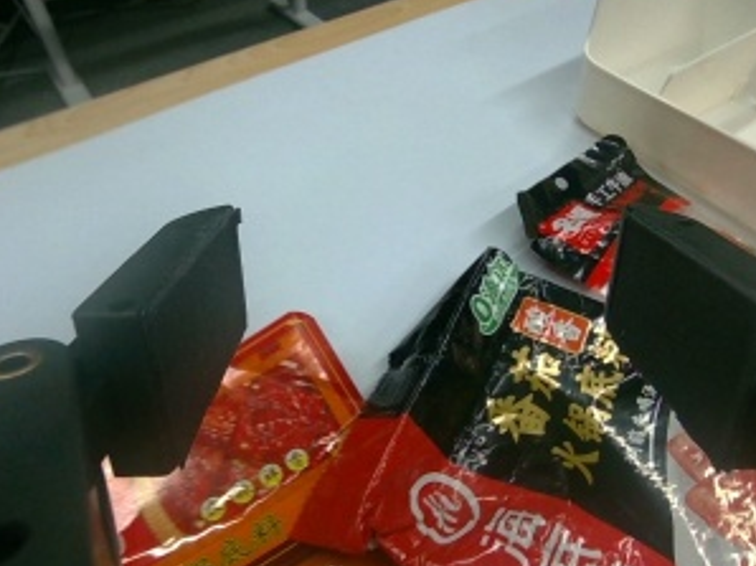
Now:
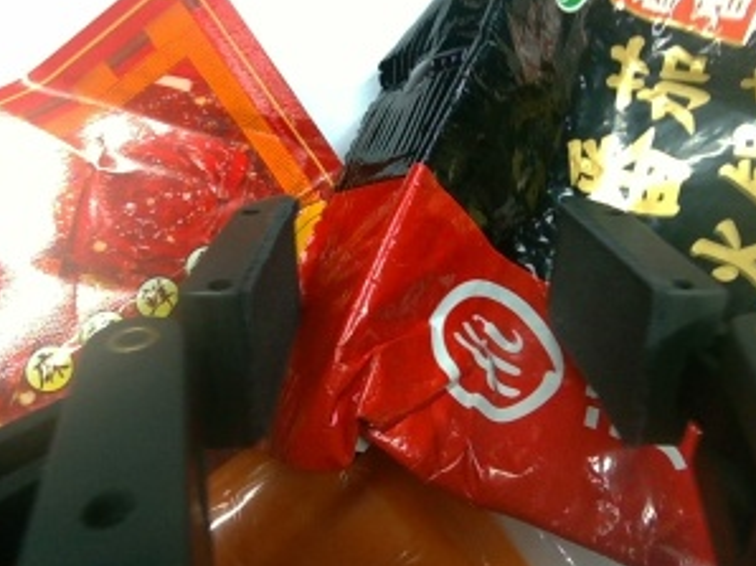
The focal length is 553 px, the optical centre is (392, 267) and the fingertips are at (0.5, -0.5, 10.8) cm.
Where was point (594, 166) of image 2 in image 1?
[501, 410]
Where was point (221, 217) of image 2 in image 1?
[305, 433]
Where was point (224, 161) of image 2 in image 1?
[309, 404]
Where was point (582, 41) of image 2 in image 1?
[495, 348]
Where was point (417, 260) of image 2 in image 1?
[404, 460]
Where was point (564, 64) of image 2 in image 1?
[486, 360]
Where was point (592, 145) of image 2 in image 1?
[500, 400]
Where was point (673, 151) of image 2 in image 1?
[542, 405]
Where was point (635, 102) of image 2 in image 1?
[523, 381]
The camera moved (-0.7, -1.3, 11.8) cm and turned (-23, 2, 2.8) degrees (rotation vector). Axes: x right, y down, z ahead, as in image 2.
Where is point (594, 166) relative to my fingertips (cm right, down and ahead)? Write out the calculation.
In image 1: (501, 410)
Lens distortion: small
Without the rotation = (501, 410) rotated by (23, -2, -2.8) degrees = (480, 179)
Parallax in x = 480 - 594 = -114 px
Pixels from centre = 480 - 392 = 88 px
Depth = (focal length * move right - pixels from centre * move ahead) / parallax = (553 * (-0.7) - 88 * 11.8) / (-114) = (-387.1 - 1038.4) / (-114) = -1425.5 / (-114) = 12.5 cm
Right of the camera = (x - centre x) * depth / focal length = (594 - 392) * 12.5 / 553 = 4.6 cm
Down from the camera = (y - centre y) * depth / focal length = (166 - 267) * 12.5 / 553 = -2.3 cm
Offset = (right, down, depth) - fingertips = (4.6, -2.3, 12.5) - (0.5, -0.5, 10.8) = (4.1, -1.8, 1.7) cm
Between the fingers? no
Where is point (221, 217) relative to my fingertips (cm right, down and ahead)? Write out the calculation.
In image 1: (305, 433)
Lens distortion: small
Without the rotation = (305, 433) rotated by (23, -2, -2.8) degrees = (291, 211)
Parallax in x = 291 - 221 = 70 px
Pixels from centre = 291 - 392 = -101 px
Depth = (focal length * move right - pixels from centre * move ahead) / parallax = (553 * (-0.7) - (-101) * 11.8) / 70 = (-387.1 - (-1191.8)) / 70 = 804.7 / 70 = 11.5 cm
Right of the camera = (x - centre x) * depth / focal length = (221 - 392) * 11.5 / 553 = -3.6 cm
Down from the camera = (y - centre y) * depth / focal length = (217 - 267) * 11.5 / 553 = -1.0 cm
Offset = (right, down, depth) - fingertips = (-3.6, -1.0, 11.5) - (0.5, -0.5, 10.8) = (-4.1, -0.5, 0.7) cm
Between the fingers? maybe
